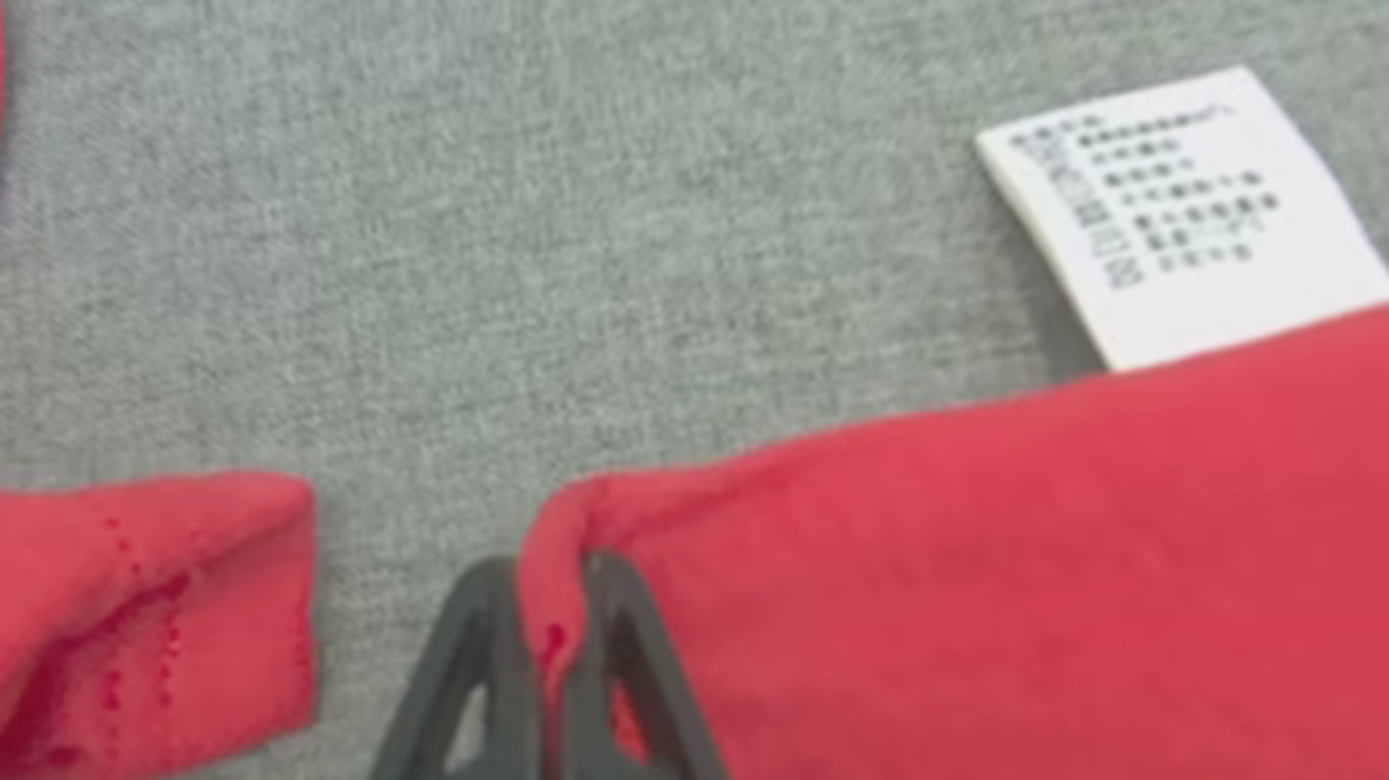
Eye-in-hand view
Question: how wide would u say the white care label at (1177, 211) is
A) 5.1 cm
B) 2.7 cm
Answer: B

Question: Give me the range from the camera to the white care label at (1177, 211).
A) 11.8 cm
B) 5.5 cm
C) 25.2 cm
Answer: A

